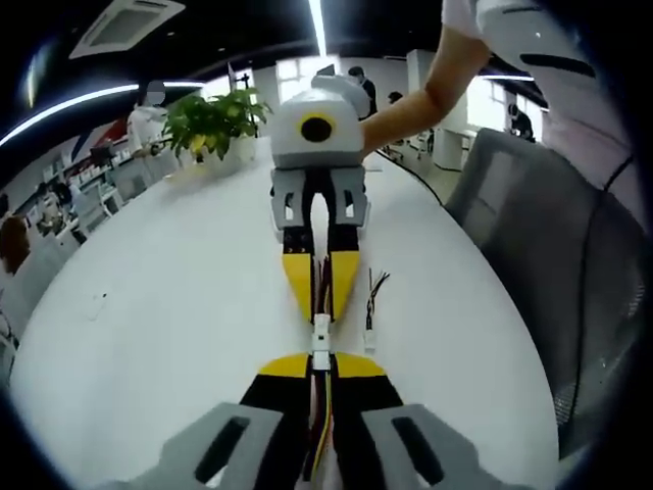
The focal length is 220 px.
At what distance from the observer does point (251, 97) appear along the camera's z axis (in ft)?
1.73

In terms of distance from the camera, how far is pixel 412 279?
216mm

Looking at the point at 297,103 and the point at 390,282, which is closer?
the point at 297,103

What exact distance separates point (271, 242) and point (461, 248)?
0.26 m

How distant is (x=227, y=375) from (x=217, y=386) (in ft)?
0.04

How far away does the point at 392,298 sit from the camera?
199 millimetres

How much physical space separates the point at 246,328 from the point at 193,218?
32.8 centimetres

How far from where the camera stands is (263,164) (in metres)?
0.69

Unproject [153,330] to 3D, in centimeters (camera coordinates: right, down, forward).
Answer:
(-19.6, 8.8, 17.5)

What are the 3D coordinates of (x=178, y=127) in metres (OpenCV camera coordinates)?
(-0.471, -0.401, 0.479)

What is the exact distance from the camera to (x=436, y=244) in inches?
10.21

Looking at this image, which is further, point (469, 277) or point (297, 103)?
point (469, 277)

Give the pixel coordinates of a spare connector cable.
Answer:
(369,330)

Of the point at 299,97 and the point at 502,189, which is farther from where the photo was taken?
the point at 502,189

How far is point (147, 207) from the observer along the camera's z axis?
0.56 meters

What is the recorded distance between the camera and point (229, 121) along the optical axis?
0.53 m

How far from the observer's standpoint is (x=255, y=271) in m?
0.25

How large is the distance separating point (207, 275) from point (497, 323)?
336 mm

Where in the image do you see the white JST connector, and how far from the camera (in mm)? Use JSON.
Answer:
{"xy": [320, 336], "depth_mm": 128}
